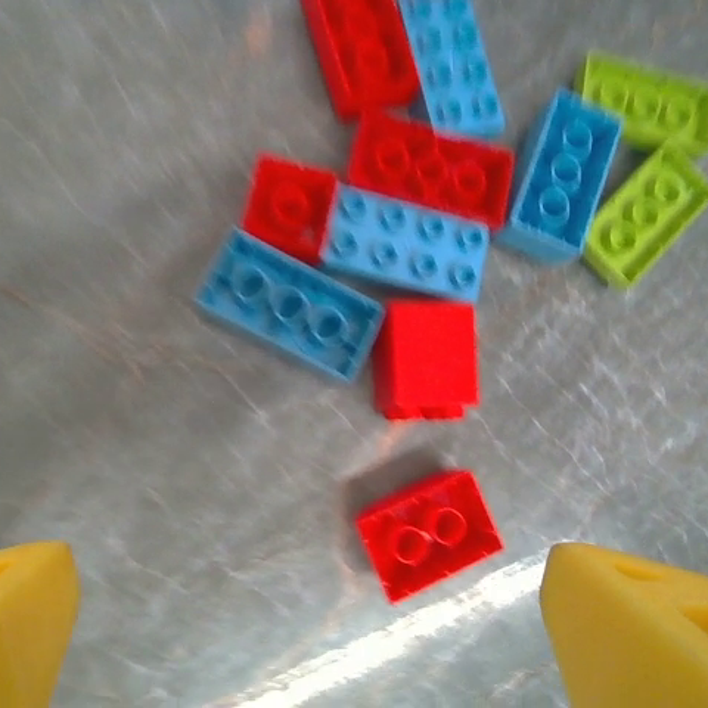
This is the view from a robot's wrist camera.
If fog creeps into the image from the top edge, which of the short red brick at 428,536 or the long red brick at 359,52 is swallowed first?
The long red brick.
Which side of the slanted blue brick at 562,174 needs a block so the short red brick at 428,536 can't slide sideways into it, right or left, from the camera's view?
Left.
If the two vertical halves of the frame changed places, would the slanted blue brick at 562,174 be found to the right of the centre line?
No.
If the gripper closed right now aiming at the long blue brick at 455,58, on which side of the gripper, from the camera's view, would the long blue brick at 455,58 be left behind, left or right?
Right.
